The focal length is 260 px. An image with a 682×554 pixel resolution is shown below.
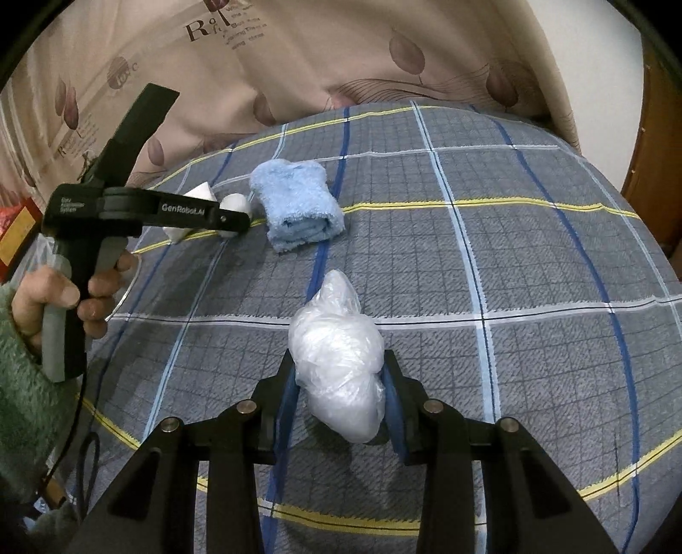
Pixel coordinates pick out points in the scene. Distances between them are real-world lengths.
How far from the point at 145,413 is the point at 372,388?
0.559 ft

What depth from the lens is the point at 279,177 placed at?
0.696ft

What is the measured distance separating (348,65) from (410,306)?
0.402m

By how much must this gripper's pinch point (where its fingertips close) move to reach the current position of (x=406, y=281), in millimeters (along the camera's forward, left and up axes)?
(32, -41, 41)

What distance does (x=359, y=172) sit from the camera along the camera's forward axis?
25.7 centimetres

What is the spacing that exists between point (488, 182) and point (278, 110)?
0.361 m

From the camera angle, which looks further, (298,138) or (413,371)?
(298,138)

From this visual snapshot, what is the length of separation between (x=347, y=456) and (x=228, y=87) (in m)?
0.527

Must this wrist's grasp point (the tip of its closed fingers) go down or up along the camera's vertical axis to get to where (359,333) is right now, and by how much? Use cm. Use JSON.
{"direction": "up", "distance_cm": 1.9}

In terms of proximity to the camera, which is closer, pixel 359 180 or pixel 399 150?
pixel 359 180

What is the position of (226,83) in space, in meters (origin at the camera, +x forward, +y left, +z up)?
(0.323, 0.198, 0.361)

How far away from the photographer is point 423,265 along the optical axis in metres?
0.166

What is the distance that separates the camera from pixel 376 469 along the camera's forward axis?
0.325ft

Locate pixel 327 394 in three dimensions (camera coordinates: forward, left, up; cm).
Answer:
(9.3, 0.5, -4.0)

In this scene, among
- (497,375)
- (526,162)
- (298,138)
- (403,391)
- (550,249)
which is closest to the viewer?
(403,391)

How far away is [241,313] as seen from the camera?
6.84 inches

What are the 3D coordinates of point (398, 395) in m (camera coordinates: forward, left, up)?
(0.082, -0.020, -0.036)

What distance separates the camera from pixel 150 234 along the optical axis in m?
0.317

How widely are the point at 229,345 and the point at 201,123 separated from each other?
0.470m

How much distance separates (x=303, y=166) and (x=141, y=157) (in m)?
0.521

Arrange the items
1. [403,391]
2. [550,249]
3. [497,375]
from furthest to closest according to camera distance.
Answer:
[550,249], [497,375], [403,391]

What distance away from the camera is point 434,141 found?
264 millimetres

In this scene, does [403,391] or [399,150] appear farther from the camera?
[399,150]

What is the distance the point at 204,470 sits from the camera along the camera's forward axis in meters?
0.101

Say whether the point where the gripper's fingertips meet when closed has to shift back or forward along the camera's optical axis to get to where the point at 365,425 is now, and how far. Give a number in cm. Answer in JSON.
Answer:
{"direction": "back", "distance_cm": 3.7}

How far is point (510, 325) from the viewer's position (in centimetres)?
12.4

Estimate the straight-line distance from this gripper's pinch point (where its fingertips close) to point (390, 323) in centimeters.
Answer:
3.7
